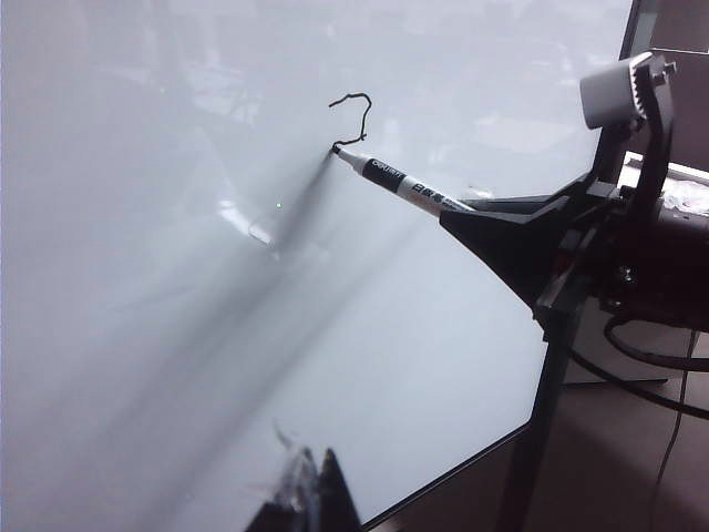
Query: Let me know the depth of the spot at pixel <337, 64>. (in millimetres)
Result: Approximately 317 millimetres
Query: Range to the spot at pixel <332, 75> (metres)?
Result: Approximately 0.319 metres
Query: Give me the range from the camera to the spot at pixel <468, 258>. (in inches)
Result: Approximately 19.3 inches
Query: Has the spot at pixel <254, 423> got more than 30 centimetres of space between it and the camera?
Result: Yes
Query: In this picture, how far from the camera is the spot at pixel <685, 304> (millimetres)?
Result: Approximately 235 millimetres
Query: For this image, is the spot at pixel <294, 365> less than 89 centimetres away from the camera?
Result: Yes
